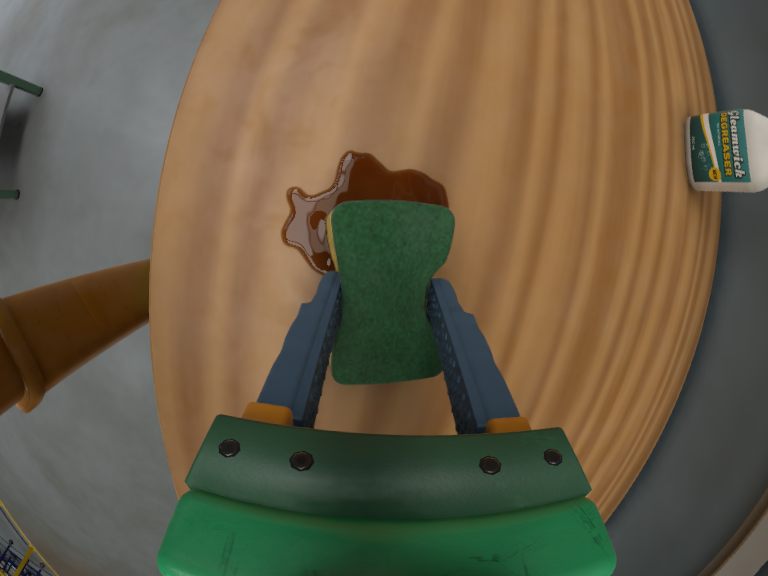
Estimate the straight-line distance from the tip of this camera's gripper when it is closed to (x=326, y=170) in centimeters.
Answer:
8.4

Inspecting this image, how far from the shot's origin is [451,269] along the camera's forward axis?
0.687 feet

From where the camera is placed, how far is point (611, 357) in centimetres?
26.2

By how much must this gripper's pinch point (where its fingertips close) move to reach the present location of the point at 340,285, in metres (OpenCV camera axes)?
(-0.022, -0.002, -0.019)

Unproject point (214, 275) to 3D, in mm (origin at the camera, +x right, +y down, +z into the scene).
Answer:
(-110, -8, 182)

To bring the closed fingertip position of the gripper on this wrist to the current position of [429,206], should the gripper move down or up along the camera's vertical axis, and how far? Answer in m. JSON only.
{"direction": "up", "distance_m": 0.041}

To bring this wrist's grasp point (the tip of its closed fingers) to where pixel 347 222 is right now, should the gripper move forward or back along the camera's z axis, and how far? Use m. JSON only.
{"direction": "back", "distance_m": 0.025}

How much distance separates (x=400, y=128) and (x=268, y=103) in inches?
3.48

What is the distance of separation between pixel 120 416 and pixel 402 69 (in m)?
1.662

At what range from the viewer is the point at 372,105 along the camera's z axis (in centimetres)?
17.8

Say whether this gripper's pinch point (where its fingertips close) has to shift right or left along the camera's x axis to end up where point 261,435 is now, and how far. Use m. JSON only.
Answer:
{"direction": "left", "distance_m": 0.026}

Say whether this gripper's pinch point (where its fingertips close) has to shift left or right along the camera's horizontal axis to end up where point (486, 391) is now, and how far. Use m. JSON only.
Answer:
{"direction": "right", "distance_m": 0.029}

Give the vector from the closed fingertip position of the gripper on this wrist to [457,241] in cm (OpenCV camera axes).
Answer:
(4.9, -3.2, 3.8)

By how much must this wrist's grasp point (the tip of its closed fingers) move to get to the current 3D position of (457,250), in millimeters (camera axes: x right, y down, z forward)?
(49, -26, 39)

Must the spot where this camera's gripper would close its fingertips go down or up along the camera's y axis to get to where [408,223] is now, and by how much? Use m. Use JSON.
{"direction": "up", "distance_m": 0.032}

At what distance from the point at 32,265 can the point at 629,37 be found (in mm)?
2033

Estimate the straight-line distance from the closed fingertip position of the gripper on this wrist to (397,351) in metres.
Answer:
0.034

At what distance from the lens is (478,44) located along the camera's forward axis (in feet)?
0.589

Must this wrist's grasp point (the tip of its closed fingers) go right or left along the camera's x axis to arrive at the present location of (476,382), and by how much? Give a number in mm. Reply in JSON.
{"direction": "right", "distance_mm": 27}

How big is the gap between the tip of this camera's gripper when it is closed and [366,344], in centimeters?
3.2
